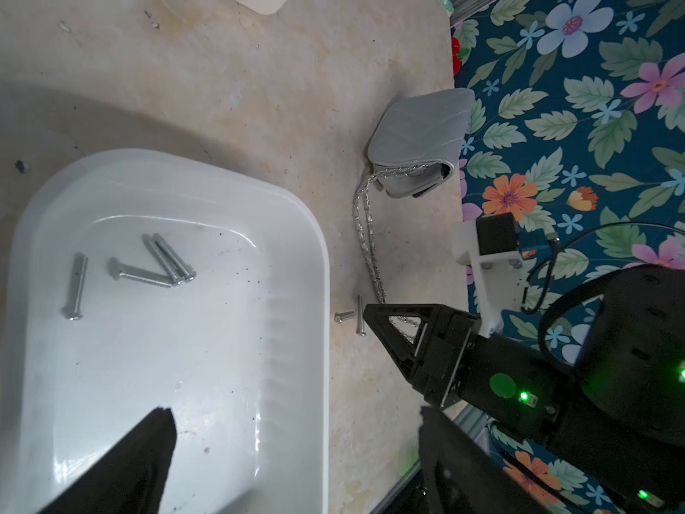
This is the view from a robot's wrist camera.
> aligned with the screw located at (165,247) within 4 cm? (Y/N)
N
> How far forward of the tool tip is the screw located at (165,247), along the tool axis? I need it in cm.
11.0 cm
